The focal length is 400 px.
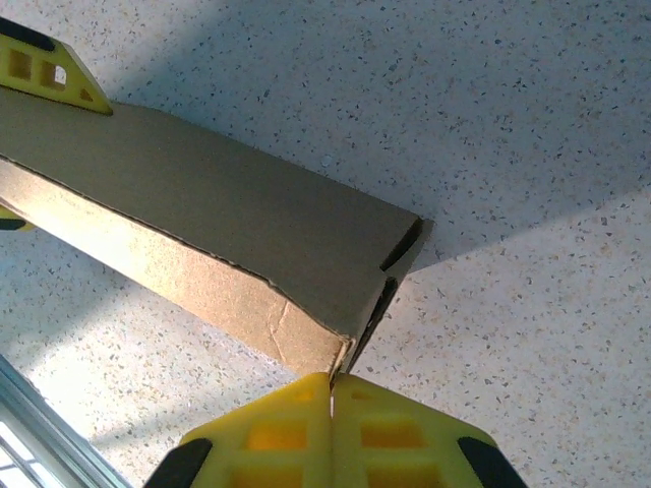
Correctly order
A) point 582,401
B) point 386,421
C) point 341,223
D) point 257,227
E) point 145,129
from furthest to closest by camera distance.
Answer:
point 582,401 → point 145,129 → point 341,223 → point 257,227 → point 386,421

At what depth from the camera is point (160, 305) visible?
29.2cm

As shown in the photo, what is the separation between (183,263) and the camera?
11.4cm

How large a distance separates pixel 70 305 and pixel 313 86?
0.251 m

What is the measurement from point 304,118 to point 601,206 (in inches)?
7.33

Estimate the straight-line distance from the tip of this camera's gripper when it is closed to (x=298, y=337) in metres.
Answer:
0.018

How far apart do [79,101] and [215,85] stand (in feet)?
0.366

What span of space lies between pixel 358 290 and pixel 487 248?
0.150 meters

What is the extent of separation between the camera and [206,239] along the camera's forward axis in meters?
0.114

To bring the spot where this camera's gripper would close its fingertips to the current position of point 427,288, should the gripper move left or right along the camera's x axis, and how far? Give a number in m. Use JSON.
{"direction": "right", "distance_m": 0.061}

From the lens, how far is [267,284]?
10.3 cm

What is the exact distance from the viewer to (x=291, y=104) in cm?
26.7

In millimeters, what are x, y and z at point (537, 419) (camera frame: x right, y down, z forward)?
(123, 100, 231)

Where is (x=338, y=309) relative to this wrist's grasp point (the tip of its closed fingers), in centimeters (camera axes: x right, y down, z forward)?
(0.2, -1.9, 1.0)

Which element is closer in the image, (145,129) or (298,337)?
(298,337)

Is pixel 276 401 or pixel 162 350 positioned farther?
pixel 162 350

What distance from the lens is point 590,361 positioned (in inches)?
8.84

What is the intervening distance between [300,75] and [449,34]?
0.317 feet

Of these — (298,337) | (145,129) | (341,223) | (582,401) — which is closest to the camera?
(298,337)

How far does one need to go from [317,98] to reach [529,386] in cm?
22.2

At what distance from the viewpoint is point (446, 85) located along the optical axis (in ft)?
0.797

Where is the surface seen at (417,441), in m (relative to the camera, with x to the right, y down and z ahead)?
(0.016, 0.033, 0.068)

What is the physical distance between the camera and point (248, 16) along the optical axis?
0.274m

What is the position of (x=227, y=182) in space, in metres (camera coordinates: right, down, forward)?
(-0.042, -0.028, 0.170)

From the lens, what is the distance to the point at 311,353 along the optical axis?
103 millimetres

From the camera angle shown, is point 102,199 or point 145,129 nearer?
point 102,199

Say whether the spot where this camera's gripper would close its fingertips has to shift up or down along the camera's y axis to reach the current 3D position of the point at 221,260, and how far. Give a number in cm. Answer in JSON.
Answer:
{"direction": "up", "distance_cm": 3.1}
